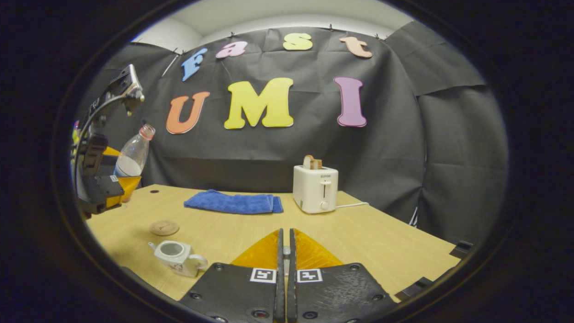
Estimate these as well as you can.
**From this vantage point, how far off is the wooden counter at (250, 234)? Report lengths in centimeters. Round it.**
Approx. 34 centimeters.

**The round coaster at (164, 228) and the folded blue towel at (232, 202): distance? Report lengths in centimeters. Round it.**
Approx. 30 centimeters.

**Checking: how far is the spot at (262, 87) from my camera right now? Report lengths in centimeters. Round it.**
Approx. 74 centimeters.

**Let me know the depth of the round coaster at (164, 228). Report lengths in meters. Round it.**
Approx. 0.27 meters.

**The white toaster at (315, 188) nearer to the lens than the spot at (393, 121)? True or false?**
True.

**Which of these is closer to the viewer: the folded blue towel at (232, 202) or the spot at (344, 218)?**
The spot at (344, 218).

